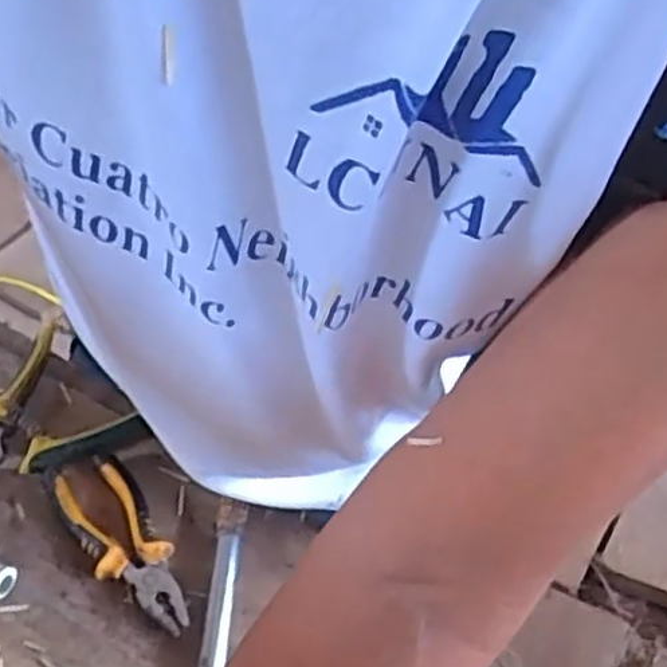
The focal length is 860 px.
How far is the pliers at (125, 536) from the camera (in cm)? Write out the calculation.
Opposite edges: (78, 462), (179, 637)
Actual size across the view ≈ 14.7 cm
Apparent size = √((179 − 78)² + (637 − 462)²) = 202 px
Depth = focal length × actual size / apparent size = 860 × 14.7 / 202 = 62.6 cm
